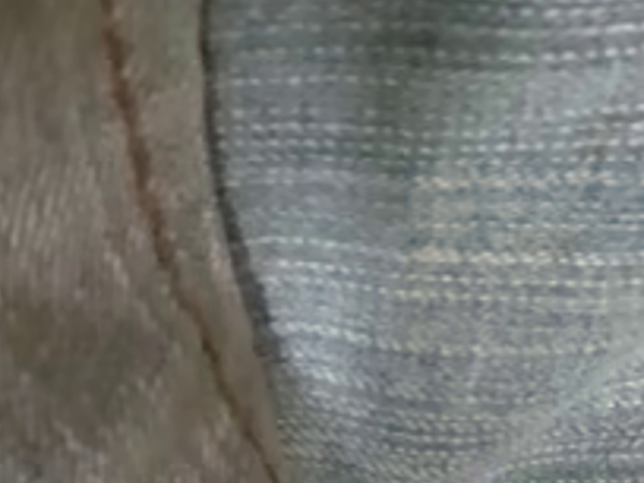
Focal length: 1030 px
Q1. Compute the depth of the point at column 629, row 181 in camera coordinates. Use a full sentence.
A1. The distance from the camera to the point at column 629, row 181 is 10.7 cm.

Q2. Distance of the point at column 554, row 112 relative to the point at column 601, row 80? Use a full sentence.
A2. The point at column 554, row 112 lies at a distance from the point at column 601, row 80 of about 0.5 cm.

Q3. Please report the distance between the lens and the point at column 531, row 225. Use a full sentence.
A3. From the viewpoint of this photo, the point at column 531, row 225 is 10.7 cm away.

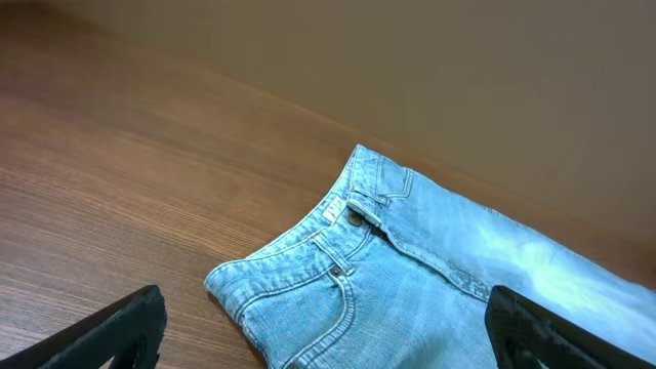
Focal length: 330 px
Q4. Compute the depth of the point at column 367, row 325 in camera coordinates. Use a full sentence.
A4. The distance from the camera to the point at column 367, row 325 is 27.3 cm.

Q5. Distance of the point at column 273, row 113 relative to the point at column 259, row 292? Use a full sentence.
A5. The point at column 273, row 113 lies at a distance from the point at column 259, row 292 of about 34.7 cm.

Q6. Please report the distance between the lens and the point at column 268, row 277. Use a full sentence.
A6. From the viewpoint of this photo, the point at column 268, row 277 is 27.0 cm away.

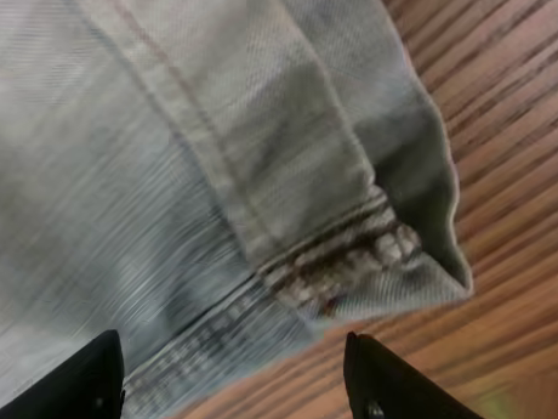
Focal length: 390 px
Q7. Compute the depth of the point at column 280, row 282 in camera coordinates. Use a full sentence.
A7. The distance from the camera to the point at column 280, row 282 is 8.4 cm.

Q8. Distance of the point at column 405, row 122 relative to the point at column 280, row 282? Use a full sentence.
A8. The point at column 405, row 122 lies at a distance from the point at column 280, row 282 of about 4.3 cm.

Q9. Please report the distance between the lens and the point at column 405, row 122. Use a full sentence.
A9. From the viewpoint of this photo, the point at column 405, row 122 is 8.6 cm away.

